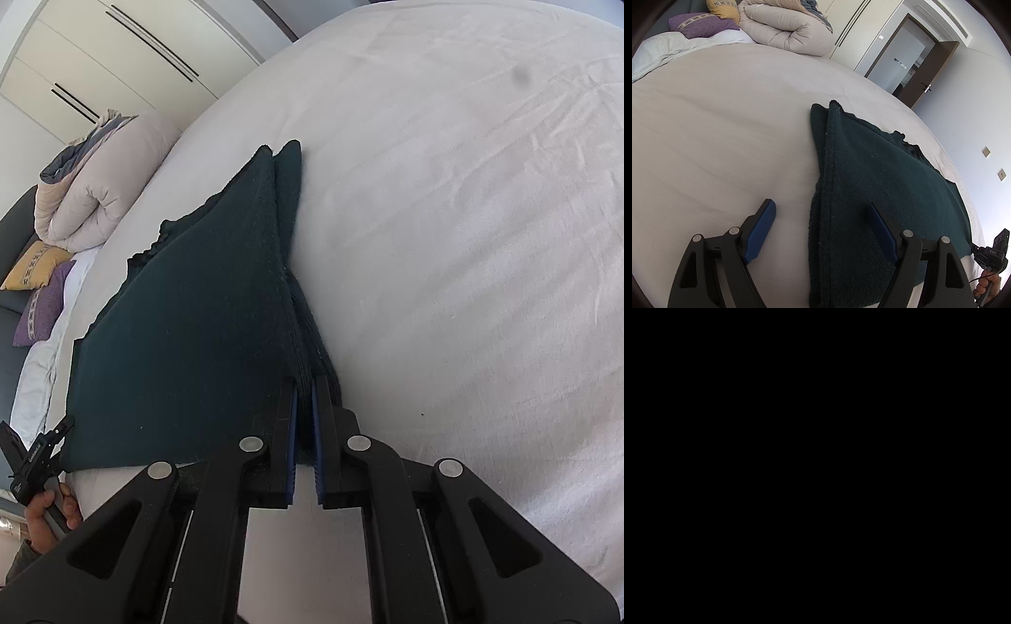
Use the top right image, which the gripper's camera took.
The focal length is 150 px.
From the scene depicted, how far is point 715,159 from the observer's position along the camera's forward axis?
103mm

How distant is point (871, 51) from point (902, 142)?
2.131 metres

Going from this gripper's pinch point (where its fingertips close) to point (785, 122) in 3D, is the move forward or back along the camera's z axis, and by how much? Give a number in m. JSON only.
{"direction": "forward", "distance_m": 0.046}

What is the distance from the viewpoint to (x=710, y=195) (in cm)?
8.4

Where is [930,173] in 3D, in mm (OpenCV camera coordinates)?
(223, 18, 239)

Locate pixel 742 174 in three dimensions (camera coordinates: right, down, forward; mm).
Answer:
(-67, 9, 108)

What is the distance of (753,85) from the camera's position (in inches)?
8.16

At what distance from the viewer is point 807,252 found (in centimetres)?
9.2

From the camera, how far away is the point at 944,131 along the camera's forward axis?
1.243 meters

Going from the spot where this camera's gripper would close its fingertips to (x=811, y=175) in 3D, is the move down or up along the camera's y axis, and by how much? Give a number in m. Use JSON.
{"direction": "up", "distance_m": 0.024}

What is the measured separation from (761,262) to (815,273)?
3.8cm

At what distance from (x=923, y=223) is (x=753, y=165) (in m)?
0.203

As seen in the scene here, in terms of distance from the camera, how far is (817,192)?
123 mm

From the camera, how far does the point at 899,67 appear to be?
251.4 cm

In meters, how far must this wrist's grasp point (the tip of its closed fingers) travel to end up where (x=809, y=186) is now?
0.018

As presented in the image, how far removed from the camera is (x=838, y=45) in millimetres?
1461

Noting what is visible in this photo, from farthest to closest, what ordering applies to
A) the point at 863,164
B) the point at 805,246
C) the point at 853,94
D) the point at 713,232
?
the point at 853,94
the point at 863,164
the point at 805,246
the point at 713,232

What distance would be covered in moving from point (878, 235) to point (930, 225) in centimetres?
13.0

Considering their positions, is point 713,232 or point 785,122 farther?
point 785,122

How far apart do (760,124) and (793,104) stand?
81 millimetres

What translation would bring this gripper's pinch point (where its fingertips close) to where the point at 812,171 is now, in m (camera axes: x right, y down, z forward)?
(-0.009, -0.028, 0.014)

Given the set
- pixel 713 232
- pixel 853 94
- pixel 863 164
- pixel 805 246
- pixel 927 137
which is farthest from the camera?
pixel 927 137

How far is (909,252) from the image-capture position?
0.171 ft

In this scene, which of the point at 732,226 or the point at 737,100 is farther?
the point at 737,100

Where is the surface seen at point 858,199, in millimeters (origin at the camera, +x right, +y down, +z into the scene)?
(31, 30, 118)

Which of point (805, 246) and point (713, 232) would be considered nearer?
point (713, 232)

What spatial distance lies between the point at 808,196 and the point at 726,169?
7.6 centimetres
